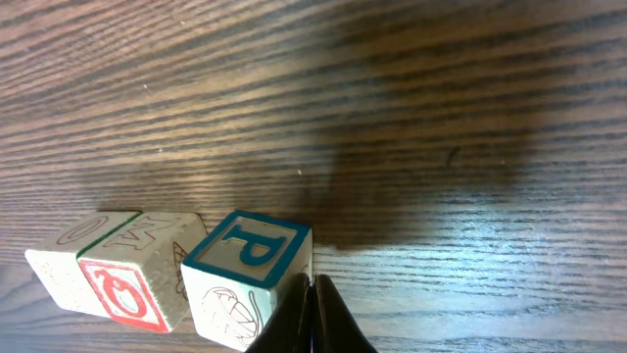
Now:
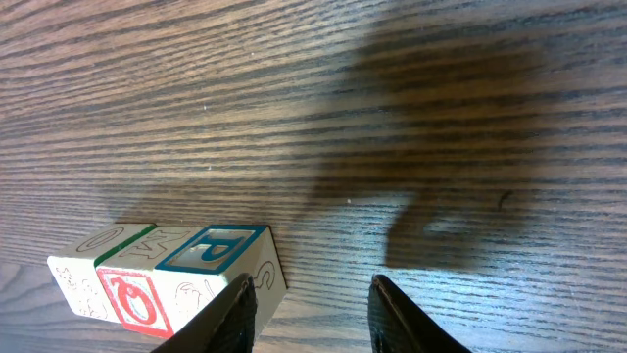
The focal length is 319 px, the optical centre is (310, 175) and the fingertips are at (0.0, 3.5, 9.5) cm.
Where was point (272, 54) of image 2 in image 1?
[202, 21]
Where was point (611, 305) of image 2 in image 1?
[567, 257]
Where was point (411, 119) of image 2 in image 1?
[350, 78]
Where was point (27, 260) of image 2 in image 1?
[5, 260]
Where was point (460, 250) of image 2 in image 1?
[415, 214]
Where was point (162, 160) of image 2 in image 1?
[113, 145]
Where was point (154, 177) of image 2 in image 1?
[109, 165]
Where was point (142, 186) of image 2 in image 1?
[99, 175]
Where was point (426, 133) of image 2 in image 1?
[366, 92]
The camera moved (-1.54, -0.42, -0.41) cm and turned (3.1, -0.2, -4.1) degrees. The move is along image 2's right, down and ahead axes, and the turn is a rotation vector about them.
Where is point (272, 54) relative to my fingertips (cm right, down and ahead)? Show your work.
Match in image 1: (202, 21)
Lens distortion: small
Corrected for the turn = (202, 21) rotated by (-3.1, 0.2, 4.1) degrees = (216, 35)
Shift in x = 216 - 272 = -56 px
Pixels from centre = 216 - 310 = -94 px
Depth = (focal length * move right - pixels from centre * move ahead) / shift = (319 * (-1.54) - (-94) * (-0.41)) / (-56) = (-491.26 - 38.54) / (-56) = -529.8 / (-56) = 9.5 cm
Right of the camera = (x - centre x) * depth / focal length = (272 - 310) * 9.5 / 319 = -1.1 cm
Down from the camera = (y - centre y) * depth / focal length = (54 - 175) * 9.5 / 319 = -3.6 cm
Offset = (right, down, depth) - fingertips = (-1.1, -3.6, 9.5) - (0.0, 3.5, 9.5) = (-1.1, -7.1, 0.0) cm
Between the fingers? no
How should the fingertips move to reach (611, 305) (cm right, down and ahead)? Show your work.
Match in image 1: (567, 257)
Lens distortion: small
Corrected for the turn = (567, 257) rotated by (-3.1, 0.2, 4.1) degrees = (566, 295)
Shift in x = 566 - 611 = -45 px
Pixels from centre = 566 - 310 = 256 px
Depth = (focal length * move right - pixels from centre * move ahead) / shift = (319 * (-1.54) - 256 * (-0.41)) / (-45) = (-491.26 - (-104.96)) / (-45) = -386.3 / (-45) = 8.6 cm
Right of the camera = (x - centre x) * depth / focal length = (611 - 310) * 8.6 / 319 = 8.1 cm
Down from the camera = (y - centre y) * depth / focal length = (305 - 175) * 8.6 / 319 = 3.5 cm
Offset = (right, down, depth) - fingertips = (8.1, 3.5, 8.6) - (0.0, 3.5, 9.5) = (8.1, 0.0, -0.9) cm
Between the fingers? no
